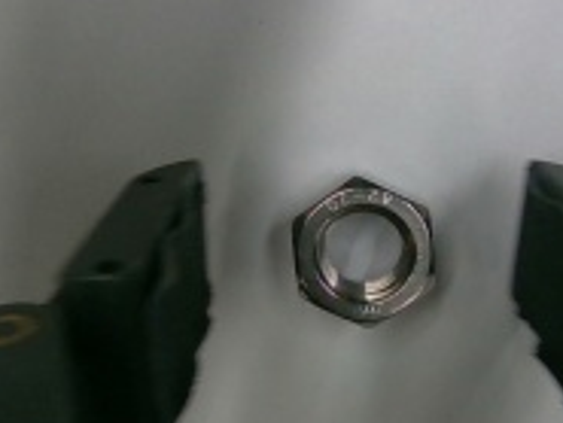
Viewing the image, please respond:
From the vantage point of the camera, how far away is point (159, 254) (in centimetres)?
7.9

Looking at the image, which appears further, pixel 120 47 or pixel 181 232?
pixel 120 47

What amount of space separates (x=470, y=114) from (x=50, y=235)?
0.073m

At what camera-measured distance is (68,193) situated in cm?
11.3

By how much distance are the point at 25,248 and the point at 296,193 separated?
4.8 centimetres

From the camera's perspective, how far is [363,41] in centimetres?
10.5

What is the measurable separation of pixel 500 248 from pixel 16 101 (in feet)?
0.274

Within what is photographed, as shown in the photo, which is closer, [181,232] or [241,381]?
[181,232]

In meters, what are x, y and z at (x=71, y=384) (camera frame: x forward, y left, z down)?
(0.068, 0.021, 0.018)

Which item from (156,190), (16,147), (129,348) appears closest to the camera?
(129,348)

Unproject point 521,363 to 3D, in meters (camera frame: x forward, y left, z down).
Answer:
(0.108, -0.041, 0.026)

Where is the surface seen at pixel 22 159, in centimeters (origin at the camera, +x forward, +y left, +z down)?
(11.3, 4.3, -0.9)

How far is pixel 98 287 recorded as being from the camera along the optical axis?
0.232 ft

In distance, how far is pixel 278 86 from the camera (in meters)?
0.107

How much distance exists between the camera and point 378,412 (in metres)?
0.112

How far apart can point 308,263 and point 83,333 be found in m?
0.038

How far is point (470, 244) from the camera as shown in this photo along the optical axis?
0.107 meters

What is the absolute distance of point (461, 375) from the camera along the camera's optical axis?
110 millimetres

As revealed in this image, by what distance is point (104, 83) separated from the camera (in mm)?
110

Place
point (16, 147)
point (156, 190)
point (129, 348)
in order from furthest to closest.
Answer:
1. point (16, 147)
2. point (156, 190)
3. point (129, 348)

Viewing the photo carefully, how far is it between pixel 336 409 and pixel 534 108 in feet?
0.197
